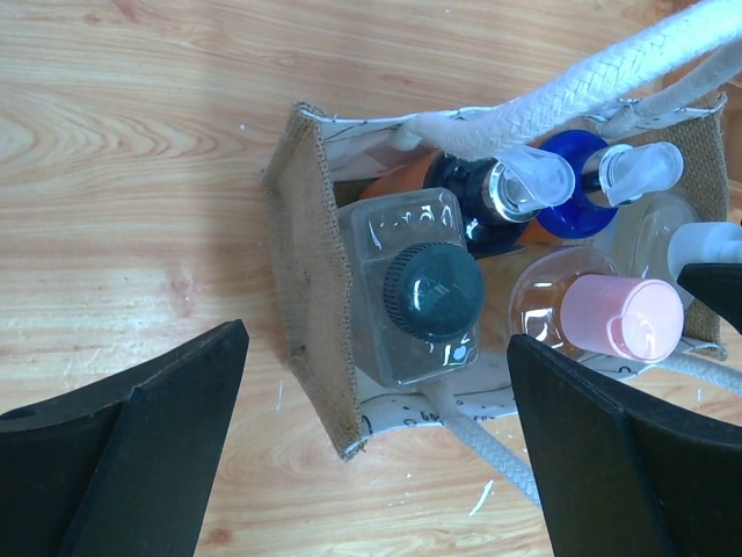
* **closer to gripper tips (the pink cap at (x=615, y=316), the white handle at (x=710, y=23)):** the pink cap
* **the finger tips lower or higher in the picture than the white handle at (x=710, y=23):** lower
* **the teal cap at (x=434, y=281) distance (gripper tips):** 3 centimetres
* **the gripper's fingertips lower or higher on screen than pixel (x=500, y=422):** higher
